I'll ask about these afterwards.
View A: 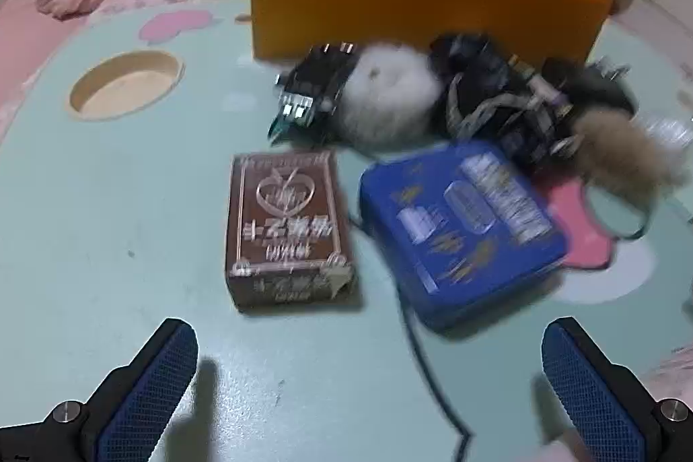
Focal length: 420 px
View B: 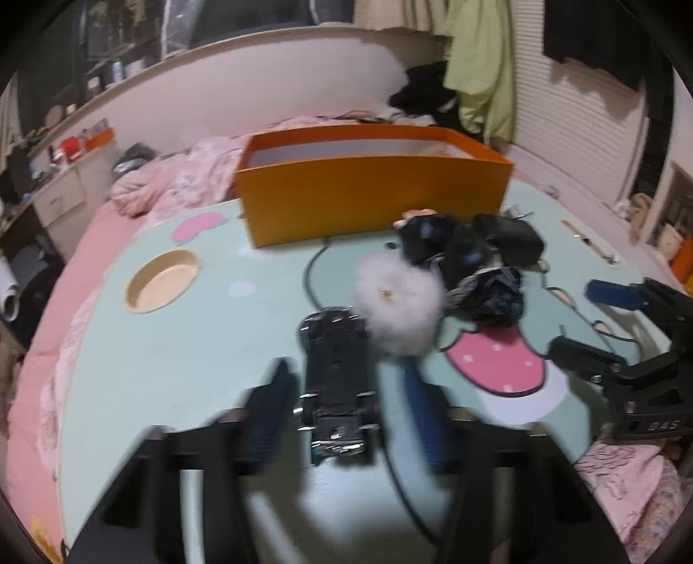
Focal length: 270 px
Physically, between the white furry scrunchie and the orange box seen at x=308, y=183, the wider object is the orange box.
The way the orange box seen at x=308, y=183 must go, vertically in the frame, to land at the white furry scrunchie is down.
